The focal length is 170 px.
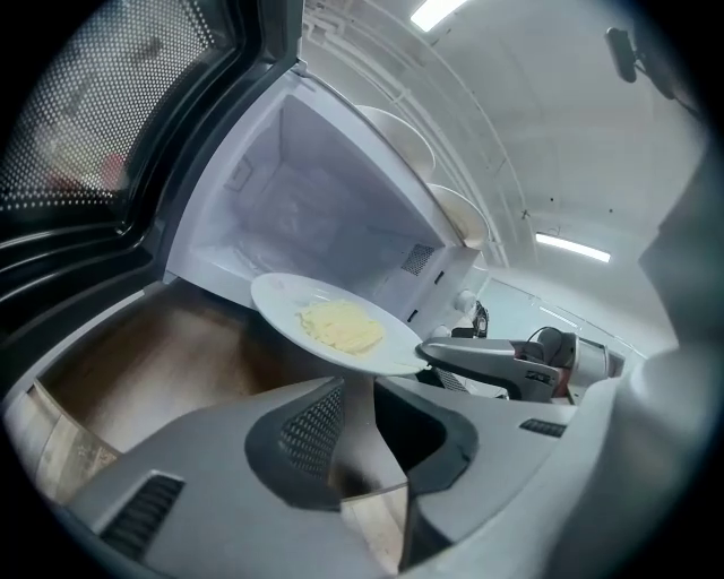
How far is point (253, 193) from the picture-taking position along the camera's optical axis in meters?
0.294

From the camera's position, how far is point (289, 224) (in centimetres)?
38.0

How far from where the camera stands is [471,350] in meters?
0.107

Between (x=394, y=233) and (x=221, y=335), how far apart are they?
33.7 cm

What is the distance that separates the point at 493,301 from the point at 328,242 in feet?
12.839

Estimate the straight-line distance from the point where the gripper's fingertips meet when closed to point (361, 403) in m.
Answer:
0.092

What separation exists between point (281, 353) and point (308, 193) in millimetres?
357

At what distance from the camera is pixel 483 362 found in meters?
0.099

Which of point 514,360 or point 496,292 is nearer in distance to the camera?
point 514,360

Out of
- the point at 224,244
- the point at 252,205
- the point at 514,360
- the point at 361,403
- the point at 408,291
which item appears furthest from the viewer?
the point at 252,205

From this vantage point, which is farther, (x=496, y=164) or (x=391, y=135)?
(x=496, y=164)

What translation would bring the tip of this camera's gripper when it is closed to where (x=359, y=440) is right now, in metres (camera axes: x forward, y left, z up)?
(0.010, 0.011, -0.079)

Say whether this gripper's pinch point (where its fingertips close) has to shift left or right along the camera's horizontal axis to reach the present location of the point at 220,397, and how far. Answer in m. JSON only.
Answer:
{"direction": "left", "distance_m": 0.104}

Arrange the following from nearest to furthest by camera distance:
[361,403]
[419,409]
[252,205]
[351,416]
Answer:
[419,409] < [351,416] < [361,403] < [252,205]

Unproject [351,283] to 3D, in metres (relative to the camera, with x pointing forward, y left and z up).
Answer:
(0.392, 0.026, 0.013)

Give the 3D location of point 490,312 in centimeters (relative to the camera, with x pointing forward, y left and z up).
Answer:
(306.1, -266.3, -49.4)

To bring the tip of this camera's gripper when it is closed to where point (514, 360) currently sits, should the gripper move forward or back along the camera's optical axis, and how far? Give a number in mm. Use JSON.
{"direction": "back", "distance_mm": 21}

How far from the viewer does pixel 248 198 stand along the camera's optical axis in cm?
28.7

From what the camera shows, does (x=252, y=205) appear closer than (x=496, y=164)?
Yes

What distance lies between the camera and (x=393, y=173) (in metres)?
0.169

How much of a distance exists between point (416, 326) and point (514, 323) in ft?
12.394

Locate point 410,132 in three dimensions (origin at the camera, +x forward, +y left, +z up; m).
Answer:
(0.136, -0.049, 0.161)

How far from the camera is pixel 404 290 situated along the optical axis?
0.279m

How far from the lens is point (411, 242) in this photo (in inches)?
12.15

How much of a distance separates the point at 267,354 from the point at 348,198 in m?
0.359

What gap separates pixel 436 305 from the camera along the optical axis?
0.870 feet

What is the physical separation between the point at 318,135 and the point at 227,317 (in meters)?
0.223
